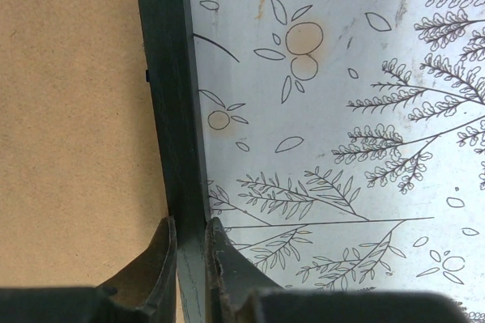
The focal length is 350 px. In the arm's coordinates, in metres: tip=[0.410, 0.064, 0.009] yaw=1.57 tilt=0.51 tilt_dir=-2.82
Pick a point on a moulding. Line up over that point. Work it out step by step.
Moulding: at (175, 105)
Spot straight below the gripper: (193, 220)
Error right in the picture ≈ -0.005 m
Error up in the picture ≈ 0.051 m
Picture right, in the arm's axes = (cos(yaw), sin(yaw)) = (cos(1.57), sin(1.57)) = (0.001, 1.000)
Picture up, in the arm's axes = (-sin(yaw), cos(yaw)) = (-1.000, 0.001)
Move = error right · picture right + error up · picture up = -0.005 · (0.001, 1.000) + 0.051 · (-1.000, 0.001) = (-0.051, -0.005) m
Goal = tip + move = (0.410, 0.064) + (-0.051, -0.005) = (0.359, 0.059) m
Length of the move = √((-0.051)² + (-0.005)²) = 0.051 m
Lined up already (within 0.02 m)? 0.051 ≥ 0.02, so no
